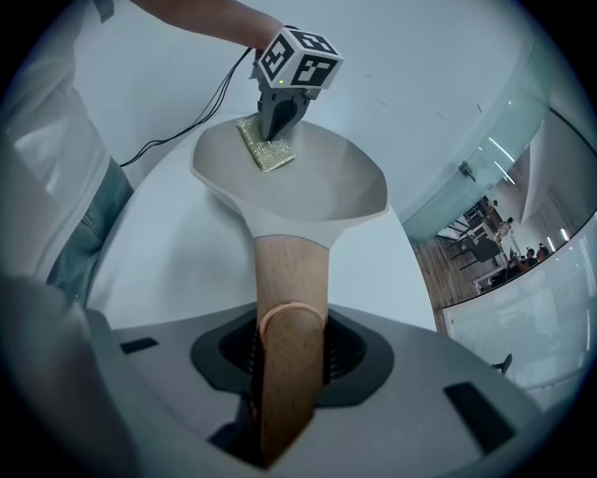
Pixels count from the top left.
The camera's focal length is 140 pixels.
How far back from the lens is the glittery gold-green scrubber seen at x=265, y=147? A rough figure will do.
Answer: 250 millimeters
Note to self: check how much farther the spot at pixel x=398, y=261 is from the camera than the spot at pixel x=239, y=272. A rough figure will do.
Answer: 67 millimeters
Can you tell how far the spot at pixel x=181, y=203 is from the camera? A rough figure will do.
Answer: 190 millimeters
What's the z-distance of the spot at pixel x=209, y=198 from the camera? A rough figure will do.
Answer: 206 millimeters
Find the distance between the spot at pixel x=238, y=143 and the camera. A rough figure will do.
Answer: 231 millimeters
